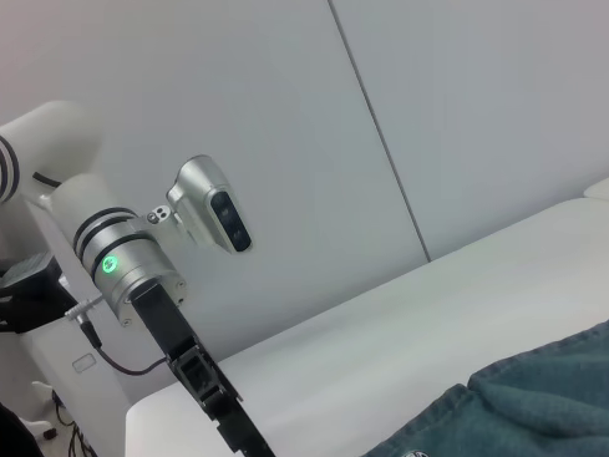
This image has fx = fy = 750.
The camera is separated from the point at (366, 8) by 85.3 cm.
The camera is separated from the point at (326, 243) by 89.0 cm.
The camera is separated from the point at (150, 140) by 83.2 cm.
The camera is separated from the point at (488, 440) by 48.6 cm.
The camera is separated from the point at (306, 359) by 76.8 cm.
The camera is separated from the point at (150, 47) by 81.6 cm.
